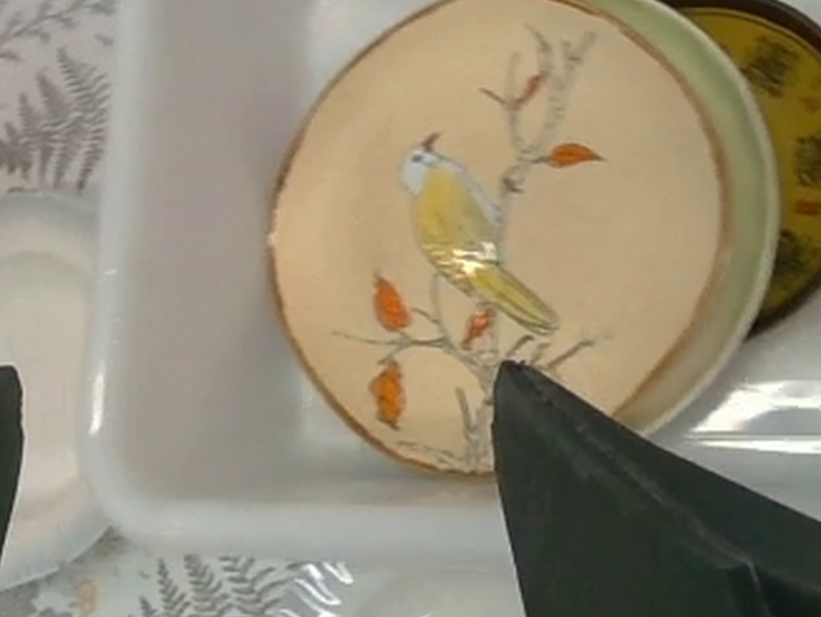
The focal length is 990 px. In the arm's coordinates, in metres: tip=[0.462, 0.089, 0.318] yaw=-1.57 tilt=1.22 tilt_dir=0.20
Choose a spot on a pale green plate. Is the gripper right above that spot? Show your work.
Pale green plate: at (739, 187)
Where the gripper would land: (611, 498)
Offset right in the picture ~ 0.064 m
Offset up in the picture ~ 0.104 m
Picture right, in the arm's axes = (cos(yaw), sin(yaw)) = (cos(-1.57), sin(-1.57)) = (0.001, -1.000)
Picture up, in the arm's axes = (-sin(yaw), cos(yaw)) = (1.000, 0.001)
Move = offset right * picture right + offset up * picture up = 0.064 * (0.001, -1.000) + 0.104 * (1.000, 0.001) = (0.104, -0.064) m
Goal = tip + move = (0.462, 0.089) + (0.104, -0.064) = (0.566, 0.025) m
Distance to move = sqrt(0.104**2 + (-0.064)**2) = 0.122 m
Lined up (within 0.02 m)? 0.122 >= 0.02, so no
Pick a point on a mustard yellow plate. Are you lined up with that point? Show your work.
Mustard yellow plate: at (807, 124)
Where the gripper would land: (611, 498)
Offset right in the picture ~ 0.090 m
Offset up in the picture ~ 0.135 m
Picture right, in the arm's axes = (cos(yaw), sin(yaw)) = (cos(-1.57), sin(-1.57)) = (0.001, -1.000)
Picture up, in the arm's axes = (-sin(yaw), cos(yaw)) = (1.000, 0.001)
Move = offset right * picture right + offset up * picture up = 0.090 * (0.001, -1.000) + 0.135 * (1.000, 0.001) = (0.135, -0.090) m
Goal = tip + move = (0.462, 0.089) + (0.135, -0.090) = (0.597, -0.001) m
Distance to move = sqrt(0.135**2 + (-0.090)**2) = 0.162 m
Lined up (within 0.02 m)? 0.162 >= 0.02, so no
